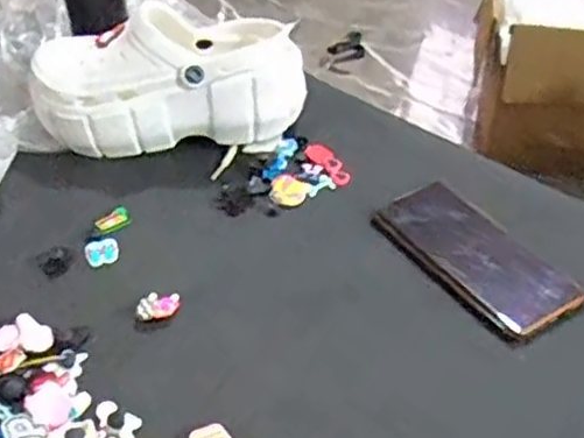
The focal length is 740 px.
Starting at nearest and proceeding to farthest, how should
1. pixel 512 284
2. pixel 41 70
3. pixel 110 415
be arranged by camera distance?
pixel 110 415
pixel 512 284
pixel 41 70

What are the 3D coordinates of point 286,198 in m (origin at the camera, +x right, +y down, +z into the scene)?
(-0.005, -0.017, 0.617)

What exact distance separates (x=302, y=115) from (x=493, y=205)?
0.627 ft

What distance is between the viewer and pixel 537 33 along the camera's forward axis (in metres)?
1.753

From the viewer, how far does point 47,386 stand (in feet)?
1.470

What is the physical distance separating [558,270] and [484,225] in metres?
0.065

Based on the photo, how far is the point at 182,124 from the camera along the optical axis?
655mm

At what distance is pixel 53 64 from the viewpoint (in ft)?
2.136

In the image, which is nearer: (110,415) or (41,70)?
(110,415)

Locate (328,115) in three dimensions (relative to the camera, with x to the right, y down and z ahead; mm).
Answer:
(32, -92, 664)

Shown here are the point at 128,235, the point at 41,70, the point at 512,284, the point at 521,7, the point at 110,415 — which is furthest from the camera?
the point at 521,7

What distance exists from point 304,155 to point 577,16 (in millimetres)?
1492

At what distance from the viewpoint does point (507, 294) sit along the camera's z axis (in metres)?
0.529

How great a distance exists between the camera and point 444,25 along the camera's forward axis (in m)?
2.527

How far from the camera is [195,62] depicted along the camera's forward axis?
2.040 ft

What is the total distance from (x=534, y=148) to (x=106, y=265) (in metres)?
1.709

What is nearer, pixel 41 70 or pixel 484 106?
pixel 41 70

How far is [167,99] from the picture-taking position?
0.637 m

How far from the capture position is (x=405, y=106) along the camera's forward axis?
216.3 cm

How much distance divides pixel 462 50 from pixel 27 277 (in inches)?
88.32

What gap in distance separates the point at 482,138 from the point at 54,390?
6.106 feet

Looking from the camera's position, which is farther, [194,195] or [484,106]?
[484,106]

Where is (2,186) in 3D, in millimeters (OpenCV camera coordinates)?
(-246, -27, 625)
